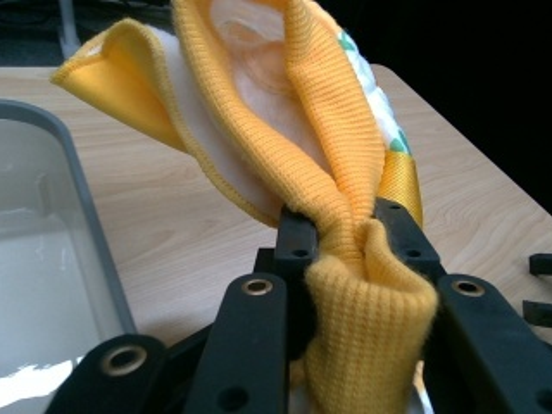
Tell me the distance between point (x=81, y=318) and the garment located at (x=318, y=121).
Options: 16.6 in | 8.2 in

8.2 in

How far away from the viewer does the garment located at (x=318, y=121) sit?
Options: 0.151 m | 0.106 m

0.106 m

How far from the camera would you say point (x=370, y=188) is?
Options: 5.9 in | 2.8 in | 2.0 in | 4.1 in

4.1 in

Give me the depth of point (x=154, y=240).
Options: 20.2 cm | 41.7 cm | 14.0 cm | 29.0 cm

29.0 cm

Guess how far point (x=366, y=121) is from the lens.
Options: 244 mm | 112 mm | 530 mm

112 mm

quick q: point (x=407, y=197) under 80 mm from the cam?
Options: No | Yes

No

